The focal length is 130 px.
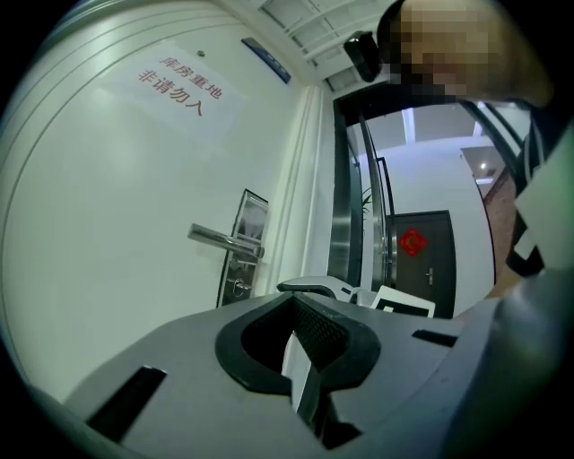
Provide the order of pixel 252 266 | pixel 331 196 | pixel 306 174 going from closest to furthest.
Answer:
pixel 252 266 → pixel 306 174 → pixel 331 196

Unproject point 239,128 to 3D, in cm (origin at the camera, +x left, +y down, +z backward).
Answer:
(12.2, -24.8, -28.0)

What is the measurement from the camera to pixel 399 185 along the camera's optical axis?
9.867 feet

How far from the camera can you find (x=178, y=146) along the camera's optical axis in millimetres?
182

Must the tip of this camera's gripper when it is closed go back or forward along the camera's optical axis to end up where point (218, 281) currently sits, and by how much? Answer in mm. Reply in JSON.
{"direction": "forward", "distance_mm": 122}

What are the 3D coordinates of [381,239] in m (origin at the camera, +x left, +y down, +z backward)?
(-0.348, 0.043, -0.451)

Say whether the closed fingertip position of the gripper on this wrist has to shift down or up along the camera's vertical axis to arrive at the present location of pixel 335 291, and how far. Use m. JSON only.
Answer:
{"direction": "down", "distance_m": 0.034}

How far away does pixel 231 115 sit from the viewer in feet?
0.856

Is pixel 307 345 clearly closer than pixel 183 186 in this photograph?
Yes

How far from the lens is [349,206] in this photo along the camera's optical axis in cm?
56.4

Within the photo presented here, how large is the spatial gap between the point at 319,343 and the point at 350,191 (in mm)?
635

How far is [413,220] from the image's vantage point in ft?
8.626

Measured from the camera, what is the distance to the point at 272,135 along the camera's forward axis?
1.189ft

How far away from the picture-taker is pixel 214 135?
0.234m

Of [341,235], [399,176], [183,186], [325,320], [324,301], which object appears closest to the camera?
[325,320]

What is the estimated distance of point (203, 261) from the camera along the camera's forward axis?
0.215 metres

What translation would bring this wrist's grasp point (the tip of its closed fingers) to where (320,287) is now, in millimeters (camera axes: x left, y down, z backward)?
(-38, 33, -76)

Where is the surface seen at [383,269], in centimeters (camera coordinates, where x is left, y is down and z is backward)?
(-35.3, 15.4, -43.7)

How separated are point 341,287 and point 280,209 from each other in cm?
22.8

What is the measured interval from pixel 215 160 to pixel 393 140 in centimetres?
499.8

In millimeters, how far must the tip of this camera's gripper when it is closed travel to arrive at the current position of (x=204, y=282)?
197

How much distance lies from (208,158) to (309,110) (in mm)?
558

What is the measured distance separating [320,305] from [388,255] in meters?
1.262

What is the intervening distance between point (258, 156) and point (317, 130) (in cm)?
35.9

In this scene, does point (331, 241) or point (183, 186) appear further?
point (331, 241)

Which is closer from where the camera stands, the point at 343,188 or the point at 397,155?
the point at 343,188

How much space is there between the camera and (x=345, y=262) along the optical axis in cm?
48.4
